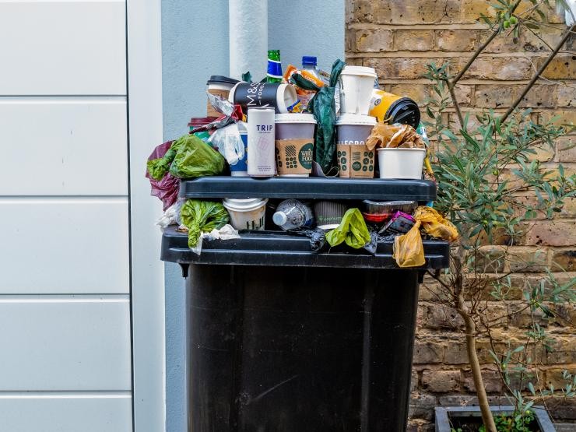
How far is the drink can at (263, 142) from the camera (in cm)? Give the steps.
Edges: (262, 106), (261, 177)
True span ≈ 13.9 cm
Apparent span = sqrt((262 - 261)^2 + (177 - 106)^2) = 71 px
Focal length ≈ 1710 px
Depth = focal length * true span / apparent span = 1710 * 13.9 / 71 = 334.8 cm
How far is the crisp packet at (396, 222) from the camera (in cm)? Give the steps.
Edges: (402, 211), (381, 234)
True span ≈ 6.1 cm
Apparent span = sqrt((402 - 381)^2 + (234 - 211)^2) = 31 px
Depth = focal length * true span / apparent span = 1710 * 6.1 / 31 = 336.5 cm
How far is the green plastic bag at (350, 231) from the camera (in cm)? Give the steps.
Edges: (325, 235), (370, 235)
True span ≈ 8.7 cm
Apparent span = 370 - 325 = 45 px
Depth = focal length * true span / apparent span = 1710 * 8.7 / 45 = 330.6 cm
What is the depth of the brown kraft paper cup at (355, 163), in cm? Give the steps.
Edges: (337, 160), (374, 160)
True span ≈ 7.4 cm
Apparent span = 374 - 337 = 37 px
Depth = focal length * true span / apparent span = 1710 * 7.4 / 37 = 342.0 cm
